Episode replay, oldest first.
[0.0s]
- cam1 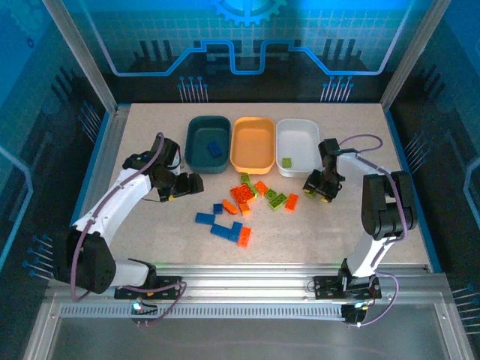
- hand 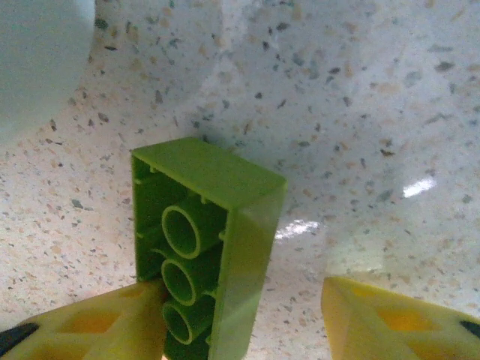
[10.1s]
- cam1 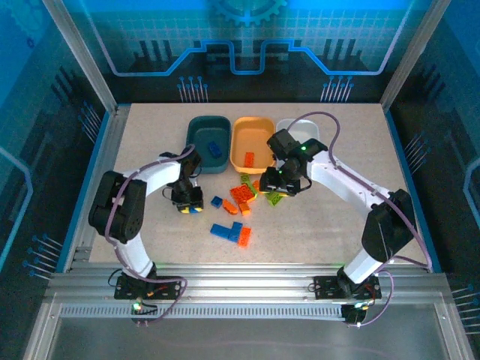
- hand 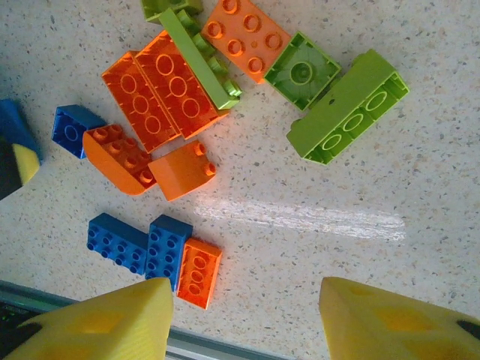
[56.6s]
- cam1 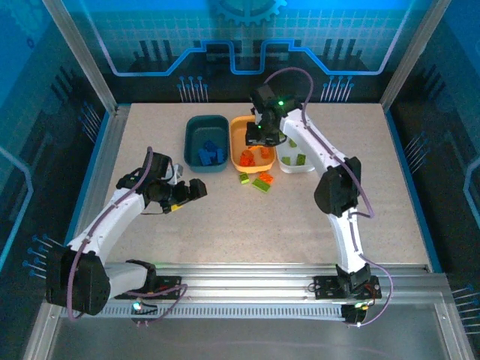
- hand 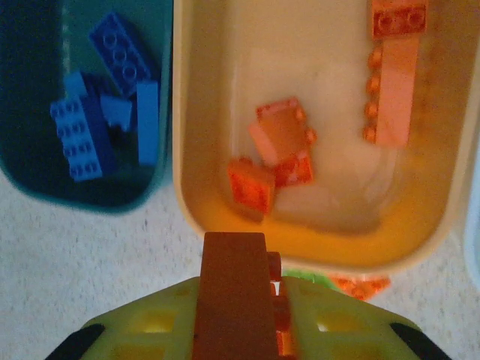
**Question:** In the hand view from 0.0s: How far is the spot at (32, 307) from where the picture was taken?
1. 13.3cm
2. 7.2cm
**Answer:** 1

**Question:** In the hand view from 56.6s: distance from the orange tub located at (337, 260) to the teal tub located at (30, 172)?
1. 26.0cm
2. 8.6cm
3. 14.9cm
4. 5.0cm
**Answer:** 1

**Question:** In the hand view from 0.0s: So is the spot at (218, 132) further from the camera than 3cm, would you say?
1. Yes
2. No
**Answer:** 1

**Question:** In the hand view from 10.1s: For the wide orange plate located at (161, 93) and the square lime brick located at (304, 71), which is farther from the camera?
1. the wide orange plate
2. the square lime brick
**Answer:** 1

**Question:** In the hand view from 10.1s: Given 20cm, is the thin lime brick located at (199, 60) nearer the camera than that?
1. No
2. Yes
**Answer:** 2

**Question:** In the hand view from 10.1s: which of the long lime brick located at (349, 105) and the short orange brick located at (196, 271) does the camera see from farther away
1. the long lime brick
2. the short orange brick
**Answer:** 2

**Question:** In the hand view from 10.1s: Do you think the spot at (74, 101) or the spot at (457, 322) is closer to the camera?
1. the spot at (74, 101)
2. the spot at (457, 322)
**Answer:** 2

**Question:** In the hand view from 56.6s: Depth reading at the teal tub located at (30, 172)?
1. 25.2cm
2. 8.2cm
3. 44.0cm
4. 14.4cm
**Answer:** 1

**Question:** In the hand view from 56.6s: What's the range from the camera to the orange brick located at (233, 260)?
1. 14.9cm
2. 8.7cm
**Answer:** 2

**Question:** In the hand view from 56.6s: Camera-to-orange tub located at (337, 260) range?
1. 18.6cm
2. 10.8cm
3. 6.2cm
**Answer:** 1

